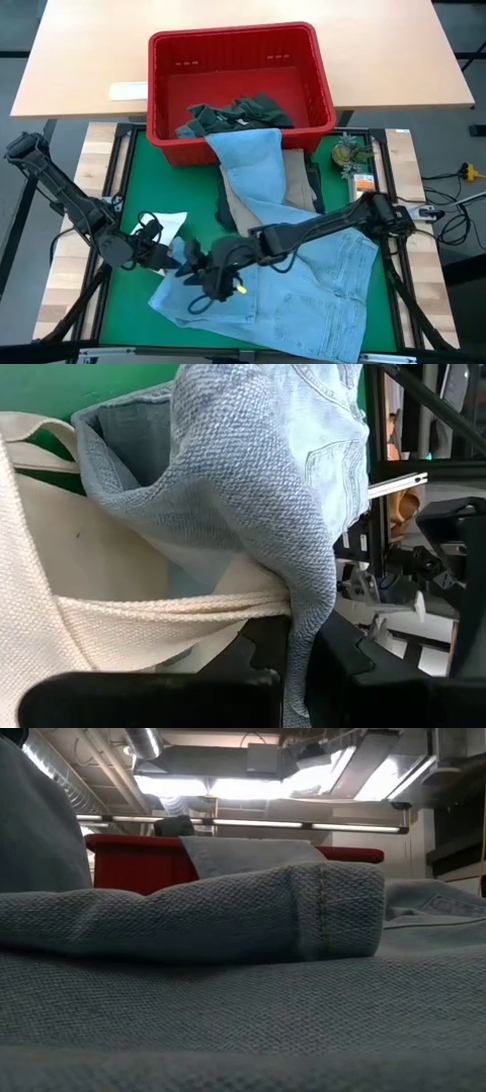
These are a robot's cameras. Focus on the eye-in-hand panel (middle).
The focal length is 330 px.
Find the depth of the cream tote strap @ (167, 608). 95 mm or so.
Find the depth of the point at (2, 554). 96 mm or so.
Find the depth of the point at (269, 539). 82 mm or so.
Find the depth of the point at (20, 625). 99 mm or so.
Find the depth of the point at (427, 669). 2644 mm or so.
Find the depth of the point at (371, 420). 651 mm or so.
